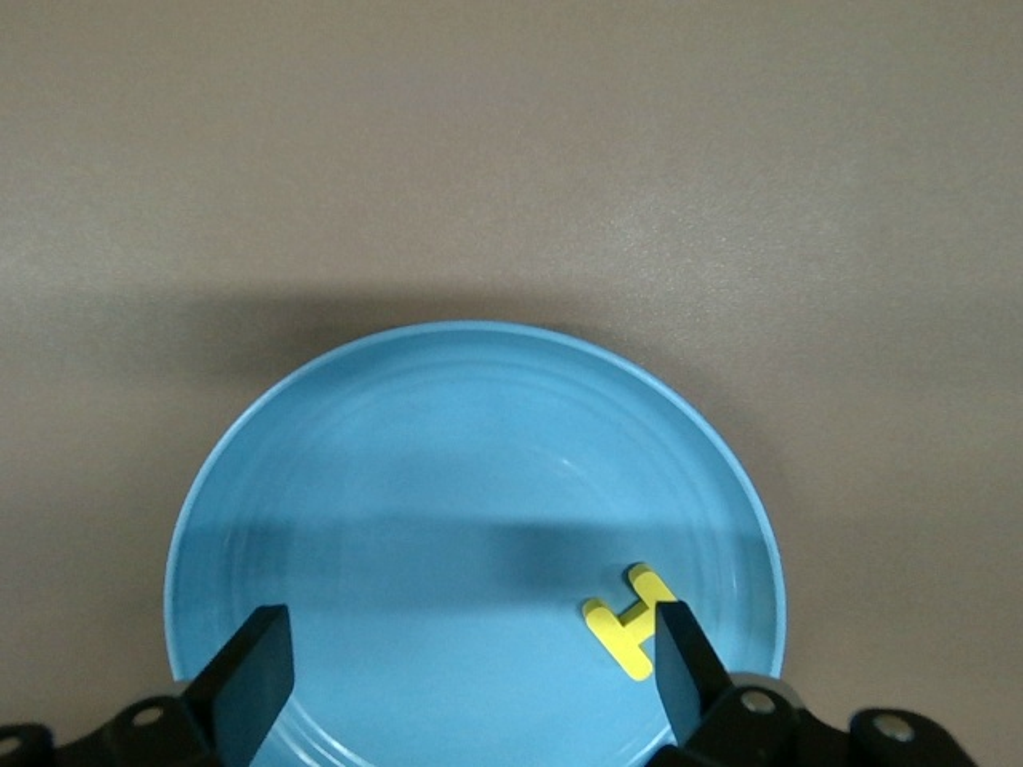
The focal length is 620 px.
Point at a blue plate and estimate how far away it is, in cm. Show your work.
Pixel: (449, 483)
Endpoints: (173, 544), (774, 544)
Apparent size = 774 - 173 = 601 px
Real size ≈ 18.7 cm
Distance = focal length * real size / apparent size = 620 * 18.7 / 601 = 19.3 cm
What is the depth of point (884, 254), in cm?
20.4
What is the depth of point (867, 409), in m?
0.21
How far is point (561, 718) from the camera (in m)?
0.22
